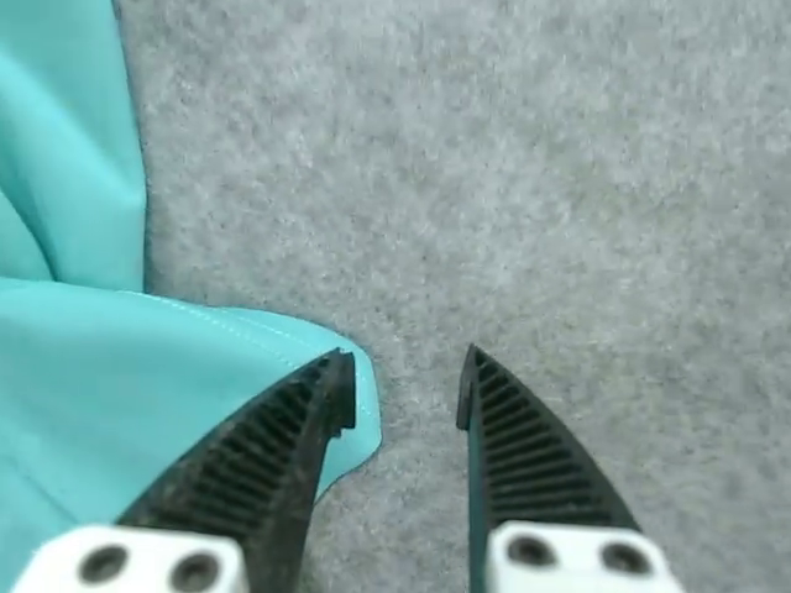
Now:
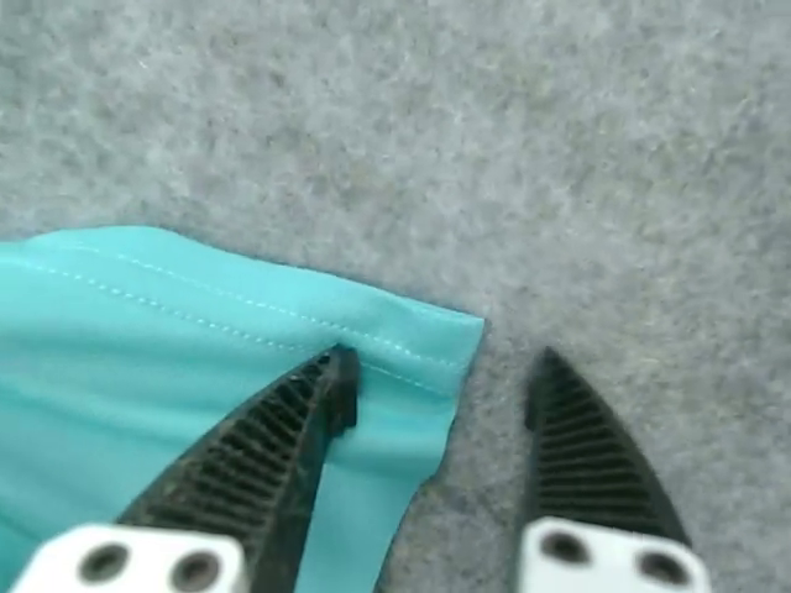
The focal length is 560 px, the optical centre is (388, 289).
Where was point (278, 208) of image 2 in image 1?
[371, 188]
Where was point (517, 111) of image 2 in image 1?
[541, 148]
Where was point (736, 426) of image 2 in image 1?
[659, 385]
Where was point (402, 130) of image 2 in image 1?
[464, 148]
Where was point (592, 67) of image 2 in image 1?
[594, 127]
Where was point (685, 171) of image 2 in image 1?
[645, 204]
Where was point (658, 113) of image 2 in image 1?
[632, 163]
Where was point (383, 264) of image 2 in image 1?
[436, 238]
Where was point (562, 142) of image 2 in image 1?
[569, 173]
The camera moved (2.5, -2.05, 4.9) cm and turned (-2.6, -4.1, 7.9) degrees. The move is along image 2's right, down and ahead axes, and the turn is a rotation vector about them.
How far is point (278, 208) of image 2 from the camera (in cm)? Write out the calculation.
Same point in image 1: (371, 188)
Lens distortion: small
Corrected for the turn = (371, 188) rotated by (2.6, 4.1, -7.9) degrees = (395, 162)
Disparity in x = 395 − 278 = 117 px
Pixels from centre = 395 − 388 = 7 px
Depth = (focal length × move right − pixels from centre × move ahead) ÷ disparity = (560 × 2.5 − 7 × 4.9) ÷ 117 = (1400 − 34.3) ÷ 117 = 1365.7 ÷ 117 = 11.7 cm
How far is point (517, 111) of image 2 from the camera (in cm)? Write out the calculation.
Same point in image 1: (541, 148)
Lens distortion: small
Corrected for the turn = (541, 148) rotated by (2.6, 4.1, -7.9) degrees = (564, 94)
Disparity in x = 564 − 517 = 47 px
Pixels from centre = 564 − 388 = 176 px
Depth = (focal length × move right − pixels from centre × move ahead) ÷ disparity = (560 × 2.5 − 176 × 4.9) ÷ 47 = (1400 − 862.4) ÷ 47 = 537.6 ÷ 47 = 11.4 cm
